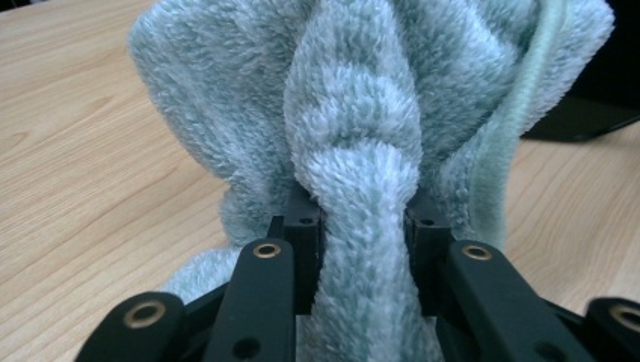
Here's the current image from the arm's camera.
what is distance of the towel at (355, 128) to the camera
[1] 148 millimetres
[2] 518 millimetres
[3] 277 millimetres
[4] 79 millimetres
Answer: 4
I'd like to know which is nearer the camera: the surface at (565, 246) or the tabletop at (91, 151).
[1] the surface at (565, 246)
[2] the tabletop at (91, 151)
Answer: 1
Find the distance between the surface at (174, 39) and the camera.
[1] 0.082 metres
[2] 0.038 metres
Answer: 1
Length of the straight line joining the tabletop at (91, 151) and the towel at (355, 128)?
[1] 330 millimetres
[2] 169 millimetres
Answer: 2
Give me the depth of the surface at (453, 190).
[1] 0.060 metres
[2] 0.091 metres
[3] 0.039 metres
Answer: 2
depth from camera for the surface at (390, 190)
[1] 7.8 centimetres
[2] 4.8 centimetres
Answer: 1
